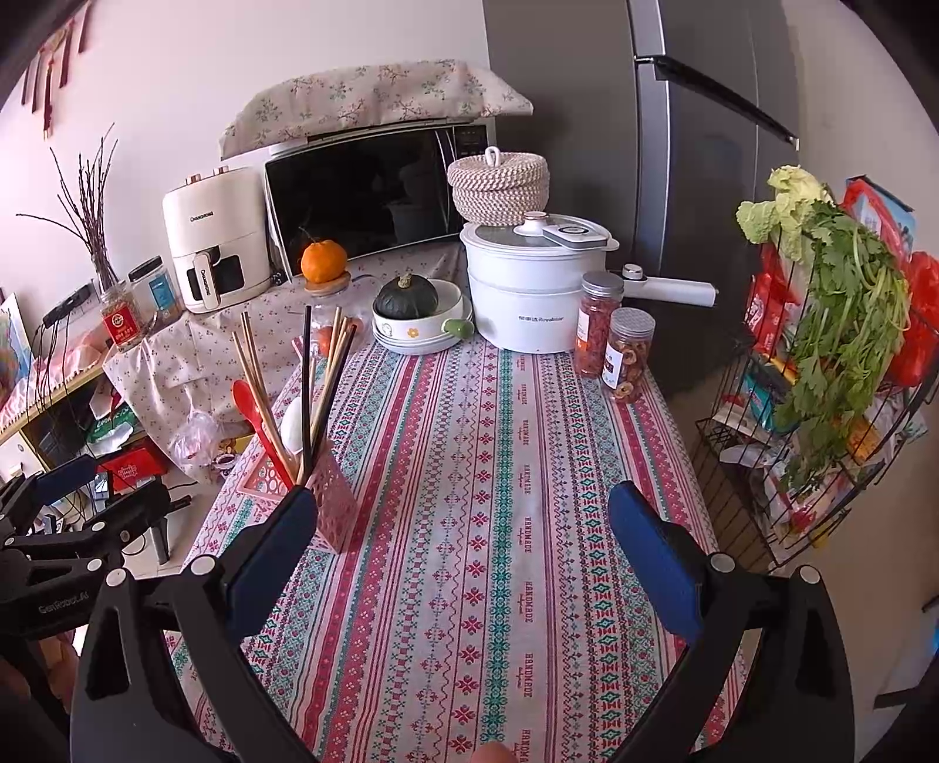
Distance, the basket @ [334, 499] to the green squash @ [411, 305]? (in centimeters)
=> Around 33.1 centimeters
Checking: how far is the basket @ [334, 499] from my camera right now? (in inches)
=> Around 12.9 inches
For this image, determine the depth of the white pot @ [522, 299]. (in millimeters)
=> Around 491 millimeters
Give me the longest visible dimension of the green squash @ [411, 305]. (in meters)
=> Around 0.106 meters
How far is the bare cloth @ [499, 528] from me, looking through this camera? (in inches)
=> Around 13.5 inches
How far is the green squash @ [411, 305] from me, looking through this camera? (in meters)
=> Around 0.552 meters
